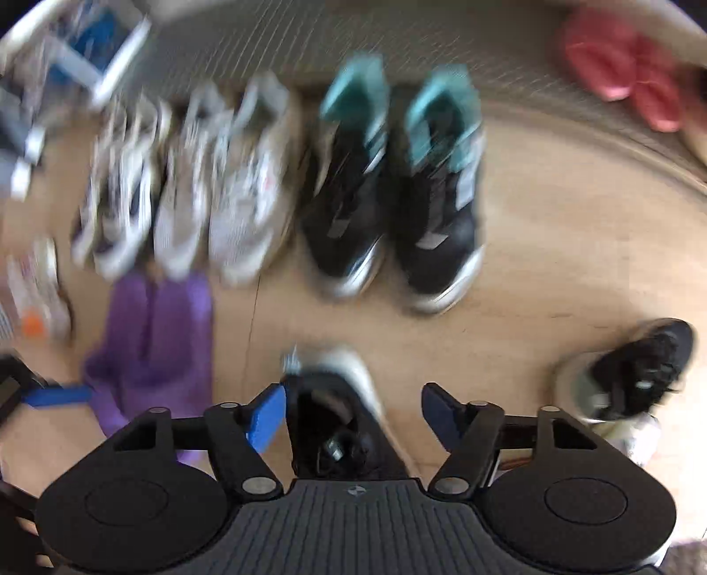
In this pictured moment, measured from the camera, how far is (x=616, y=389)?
9.53 inches

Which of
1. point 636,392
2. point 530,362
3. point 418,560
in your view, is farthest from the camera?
point 530,362

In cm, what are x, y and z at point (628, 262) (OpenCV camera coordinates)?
(34.2, -5.7, 31.5)

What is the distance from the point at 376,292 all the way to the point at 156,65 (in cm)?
56.2

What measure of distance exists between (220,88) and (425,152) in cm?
31.2

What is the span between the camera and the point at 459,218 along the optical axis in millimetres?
277

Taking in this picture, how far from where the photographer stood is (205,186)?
32.4 cm

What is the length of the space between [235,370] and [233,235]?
0.154 m

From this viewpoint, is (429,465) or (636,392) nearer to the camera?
(636,392)

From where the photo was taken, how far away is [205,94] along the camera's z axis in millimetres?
307

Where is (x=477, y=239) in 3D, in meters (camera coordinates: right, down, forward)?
(0.108, -0.062, 0.287)

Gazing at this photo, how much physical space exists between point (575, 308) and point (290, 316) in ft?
1.063

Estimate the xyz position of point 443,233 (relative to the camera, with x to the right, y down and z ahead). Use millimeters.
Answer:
(73, -65, 279)

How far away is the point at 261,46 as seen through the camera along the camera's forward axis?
0.348 meters

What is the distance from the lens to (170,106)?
347 millimetres

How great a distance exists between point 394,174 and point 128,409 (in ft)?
1.274

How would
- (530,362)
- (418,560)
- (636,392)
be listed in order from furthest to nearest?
(530,362) > (636,392) > (418,560)

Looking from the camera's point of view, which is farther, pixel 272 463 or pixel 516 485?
pixel 272 463

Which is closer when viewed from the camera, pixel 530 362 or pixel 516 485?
pixel 516 485

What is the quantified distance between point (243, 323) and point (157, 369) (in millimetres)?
131

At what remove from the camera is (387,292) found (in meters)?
0.347

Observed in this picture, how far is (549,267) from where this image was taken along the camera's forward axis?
32.9 cm

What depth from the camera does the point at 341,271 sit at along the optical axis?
29.9 cm
